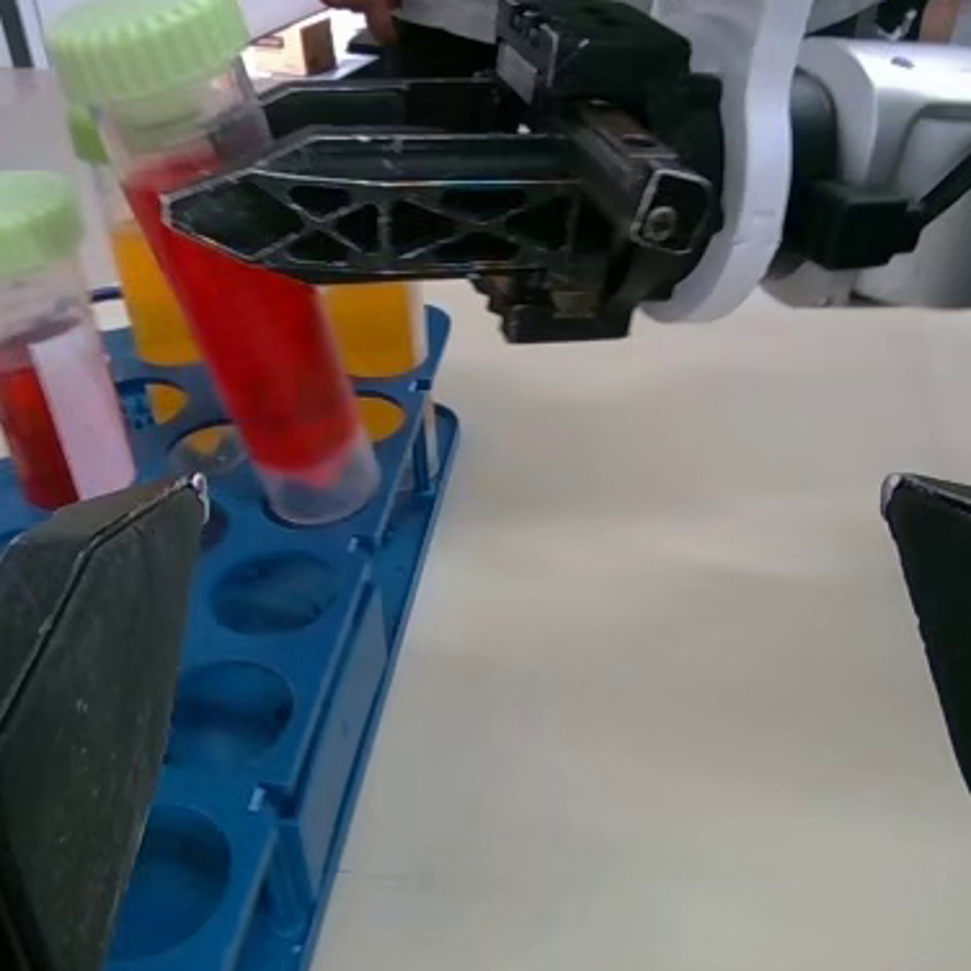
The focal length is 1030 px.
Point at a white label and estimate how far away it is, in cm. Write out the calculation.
Location: (71, 367)
Opposite edges: (55, 422), (118, 400)
Size in pixels = sqrt((118 - 55)**2 + (422 - 400)**2) = 67 px
Actual size ~ 1.5 cm
Distance = focal length * actual size / size in pixels = 1030 * 1.5 / 67 = 23.1 cm
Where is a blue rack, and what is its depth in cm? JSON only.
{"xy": [295, 608], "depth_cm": 22.8}
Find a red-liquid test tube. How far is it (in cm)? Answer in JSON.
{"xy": [145, 52], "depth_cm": 16.9}
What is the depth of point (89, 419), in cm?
23.7
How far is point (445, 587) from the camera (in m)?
0.29
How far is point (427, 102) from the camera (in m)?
0.22
